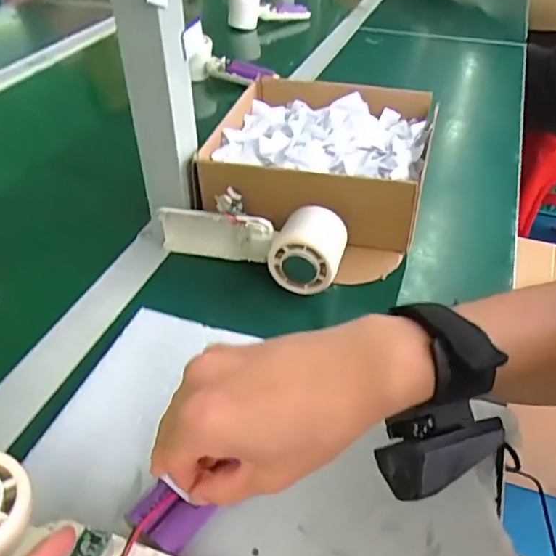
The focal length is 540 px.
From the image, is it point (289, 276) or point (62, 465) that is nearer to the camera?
point (62, 465)

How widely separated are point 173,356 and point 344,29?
961mm

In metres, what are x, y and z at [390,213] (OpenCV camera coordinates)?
(0.097, -0.055, 0.468)

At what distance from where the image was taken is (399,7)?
1.25 meters

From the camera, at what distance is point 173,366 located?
0.38m

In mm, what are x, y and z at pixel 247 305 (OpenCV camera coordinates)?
(-24, 23, 434)

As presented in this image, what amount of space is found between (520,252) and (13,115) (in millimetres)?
1011

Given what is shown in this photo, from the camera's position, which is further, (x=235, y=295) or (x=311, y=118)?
(x=311, y=118)

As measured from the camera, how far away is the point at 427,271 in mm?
483

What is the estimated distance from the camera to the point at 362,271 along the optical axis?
0.50 metres

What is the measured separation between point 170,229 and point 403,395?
0.30 metres

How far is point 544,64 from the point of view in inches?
48.73

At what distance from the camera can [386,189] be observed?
17.87 inches

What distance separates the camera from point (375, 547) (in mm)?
285

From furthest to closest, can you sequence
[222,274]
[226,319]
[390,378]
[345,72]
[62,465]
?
1. [345,72]
2. [222,274]
3. [226,319]
4. [62,465]
5. [390,378]

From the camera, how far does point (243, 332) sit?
0.40m

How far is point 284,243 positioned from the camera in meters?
0.43

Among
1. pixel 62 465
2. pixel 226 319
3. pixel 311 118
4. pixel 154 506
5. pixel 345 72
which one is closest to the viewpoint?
pixel 154 506

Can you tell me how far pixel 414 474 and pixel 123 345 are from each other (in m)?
0.23

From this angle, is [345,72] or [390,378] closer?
[390,378]

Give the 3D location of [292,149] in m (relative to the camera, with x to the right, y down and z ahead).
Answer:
(0.013, -0.122, 0.521)

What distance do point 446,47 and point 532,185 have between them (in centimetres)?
54.5

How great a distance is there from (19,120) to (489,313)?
0.64 m
